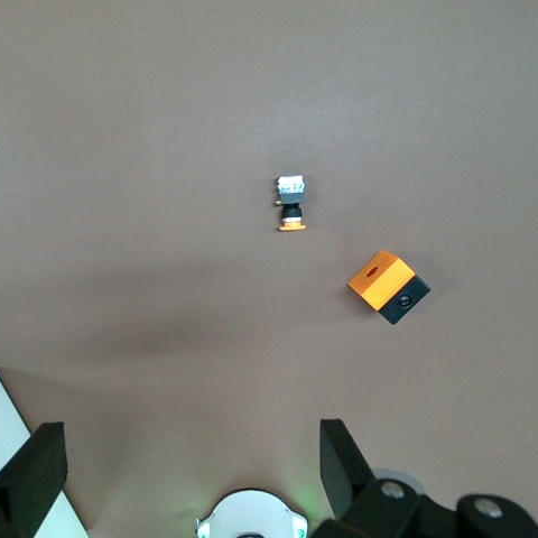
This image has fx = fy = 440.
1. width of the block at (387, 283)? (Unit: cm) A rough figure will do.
9 cm
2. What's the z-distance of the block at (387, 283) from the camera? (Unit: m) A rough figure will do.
0.58 m
